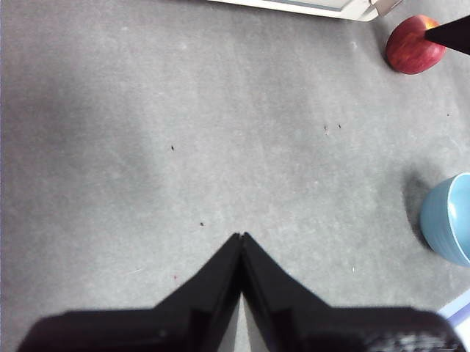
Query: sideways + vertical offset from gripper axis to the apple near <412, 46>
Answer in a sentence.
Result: Slide 22.8 cm to the right and 7.7 cm up.
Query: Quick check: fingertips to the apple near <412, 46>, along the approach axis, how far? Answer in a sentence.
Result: The apple near <412, 46> is 37.4 cm ahead.
